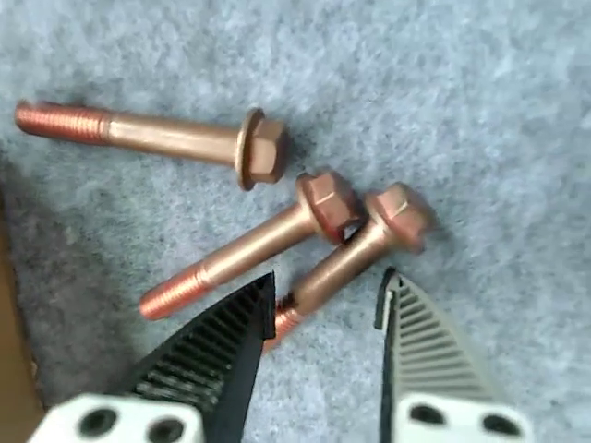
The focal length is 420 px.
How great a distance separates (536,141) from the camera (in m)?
0.102

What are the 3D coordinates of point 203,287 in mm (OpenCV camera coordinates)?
(-24, 20, 117)

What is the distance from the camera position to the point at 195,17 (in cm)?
9.9

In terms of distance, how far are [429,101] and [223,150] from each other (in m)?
0.051

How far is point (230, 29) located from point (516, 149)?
0.246ft

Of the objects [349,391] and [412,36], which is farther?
[349,391]

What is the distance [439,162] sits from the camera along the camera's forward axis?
10.6 cm

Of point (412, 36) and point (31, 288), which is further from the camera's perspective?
point (31, 288)

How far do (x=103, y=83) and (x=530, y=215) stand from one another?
11.3cm

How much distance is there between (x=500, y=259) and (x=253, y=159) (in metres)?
0.071

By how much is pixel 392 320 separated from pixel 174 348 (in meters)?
0.051

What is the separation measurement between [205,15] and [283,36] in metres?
0.019

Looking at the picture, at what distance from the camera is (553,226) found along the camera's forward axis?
108mm

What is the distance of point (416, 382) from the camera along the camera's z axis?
0.267ft

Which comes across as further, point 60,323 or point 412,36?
point 60,323

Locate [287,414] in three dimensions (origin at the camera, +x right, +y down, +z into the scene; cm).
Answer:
(0.0, 6.5, 13.7)

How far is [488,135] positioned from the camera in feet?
0.335

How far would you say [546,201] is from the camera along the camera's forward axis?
0.106 metres

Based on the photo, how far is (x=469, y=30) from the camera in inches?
3.74

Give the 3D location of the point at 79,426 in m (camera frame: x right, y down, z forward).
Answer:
(-0.034, 0.035, 0.069)

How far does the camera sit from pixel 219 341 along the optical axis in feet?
0.318
